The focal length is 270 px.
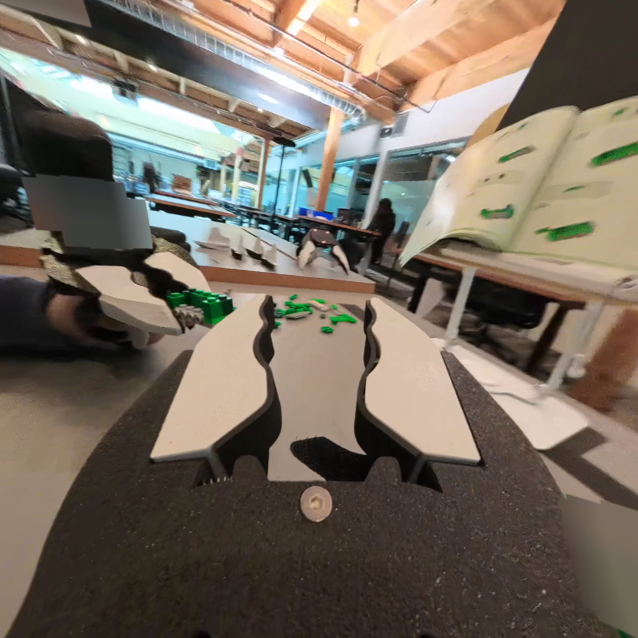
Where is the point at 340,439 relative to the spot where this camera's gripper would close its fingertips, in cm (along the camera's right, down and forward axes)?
(1.7, 10.9, 7.7)

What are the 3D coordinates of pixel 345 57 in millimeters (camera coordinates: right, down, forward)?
(438, -4338, 4437)

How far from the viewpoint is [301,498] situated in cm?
5.0

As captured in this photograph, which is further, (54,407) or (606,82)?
(606,82)

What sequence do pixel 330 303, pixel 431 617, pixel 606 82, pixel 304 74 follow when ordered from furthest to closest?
1. pixel 304 74
2. pixel 330 303
3. pixel 606 82
4. pixel 431 617

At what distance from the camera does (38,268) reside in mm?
430

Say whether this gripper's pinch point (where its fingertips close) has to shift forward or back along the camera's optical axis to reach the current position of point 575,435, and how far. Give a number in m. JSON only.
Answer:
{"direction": "forward", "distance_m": 0.157}

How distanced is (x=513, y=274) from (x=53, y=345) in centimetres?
48.4

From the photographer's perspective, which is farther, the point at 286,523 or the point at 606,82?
the point at 606,82

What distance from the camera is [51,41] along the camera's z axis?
460.4 cm

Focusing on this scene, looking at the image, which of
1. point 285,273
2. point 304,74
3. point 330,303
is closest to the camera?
point 330,303

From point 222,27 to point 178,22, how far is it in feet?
1.818

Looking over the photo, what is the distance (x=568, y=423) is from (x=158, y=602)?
1.393 feet

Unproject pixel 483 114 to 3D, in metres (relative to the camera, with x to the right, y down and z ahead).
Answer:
(2.342, -2.909, 3.800)

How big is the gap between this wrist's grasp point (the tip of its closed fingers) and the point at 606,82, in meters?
0.428

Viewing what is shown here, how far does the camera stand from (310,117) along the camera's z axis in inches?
191.61

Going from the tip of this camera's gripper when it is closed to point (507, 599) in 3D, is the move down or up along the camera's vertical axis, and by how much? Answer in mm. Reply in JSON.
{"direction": "down", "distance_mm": 51}

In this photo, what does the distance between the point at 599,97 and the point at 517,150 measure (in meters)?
0.090

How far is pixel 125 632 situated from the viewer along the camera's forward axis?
0.036 metres

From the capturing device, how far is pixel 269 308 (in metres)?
0.121

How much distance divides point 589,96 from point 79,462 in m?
0.579

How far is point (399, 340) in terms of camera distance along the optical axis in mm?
97

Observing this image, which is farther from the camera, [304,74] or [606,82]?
[304,74]

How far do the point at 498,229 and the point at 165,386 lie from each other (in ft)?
1.141

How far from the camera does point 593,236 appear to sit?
259 millimetres

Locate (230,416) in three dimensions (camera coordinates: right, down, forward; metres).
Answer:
(-0.023, 0.025, 0.069)

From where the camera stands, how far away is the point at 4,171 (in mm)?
572
